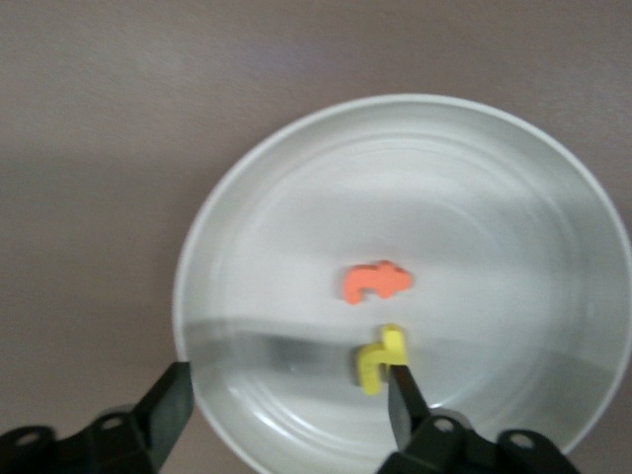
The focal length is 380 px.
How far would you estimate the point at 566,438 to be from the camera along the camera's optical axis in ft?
0.573

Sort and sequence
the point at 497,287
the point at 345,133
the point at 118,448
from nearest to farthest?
the point at 118,448
the point at 345,133
the point at 497,287

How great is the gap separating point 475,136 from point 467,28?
0.048 meters

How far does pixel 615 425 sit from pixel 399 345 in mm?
125

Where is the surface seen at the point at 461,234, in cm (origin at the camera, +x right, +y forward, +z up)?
(6.6, 17.5, 0.2)

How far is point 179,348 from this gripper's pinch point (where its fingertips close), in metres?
0.053

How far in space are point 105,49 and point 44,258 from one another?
0.108 meters

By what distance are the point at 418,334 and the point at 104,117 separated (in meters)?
0.182

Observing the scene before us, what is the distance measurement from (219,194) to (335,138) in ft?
0.174

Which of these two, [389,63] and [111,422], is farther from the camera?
[389,63]

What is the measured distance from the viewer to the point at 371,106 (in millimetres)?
148

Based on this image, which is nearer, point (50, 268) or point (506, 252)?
point (506, 252)

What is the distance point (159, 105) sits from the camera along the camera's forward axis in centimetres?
17.4

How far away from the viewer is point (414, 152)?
0.542ft

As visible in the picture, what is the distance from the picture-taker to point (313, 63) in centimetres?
16.7

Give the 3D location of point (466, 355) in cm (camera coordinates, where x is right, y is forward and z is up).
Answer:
(7.3, 18.9, -5.8)

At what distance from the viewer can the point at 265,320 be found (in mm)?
188

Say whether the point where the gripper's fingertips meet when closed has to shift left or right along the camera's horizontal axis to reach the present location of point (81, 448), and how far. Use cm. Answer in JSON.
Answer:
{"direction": "left", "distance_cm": 5.4}

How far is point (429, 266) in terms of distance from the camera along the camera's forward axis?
18.0 centimetres

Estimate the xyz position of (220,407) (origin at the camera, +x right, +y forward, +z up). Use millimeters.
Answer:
(-48, 185, -82)

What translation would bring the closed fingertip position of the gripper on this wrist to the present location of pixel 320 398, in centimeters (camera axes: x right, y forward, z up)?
(1.2, 3.4, -2.3)

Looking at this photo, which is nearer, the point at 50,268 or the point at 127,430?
the point at 127,430

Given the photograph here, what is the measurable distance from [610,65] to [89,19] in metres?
0.227

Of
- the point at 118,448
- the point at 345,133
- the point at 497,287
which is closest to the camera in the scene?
the point at 118,448

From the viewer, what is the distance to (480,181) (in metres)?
0.167

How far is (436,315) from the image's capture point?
0.606 ft

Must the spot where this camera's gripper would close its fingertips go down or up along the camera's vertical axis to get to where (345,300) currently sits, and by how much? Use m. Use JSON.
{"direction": "up", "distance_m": 0.030}
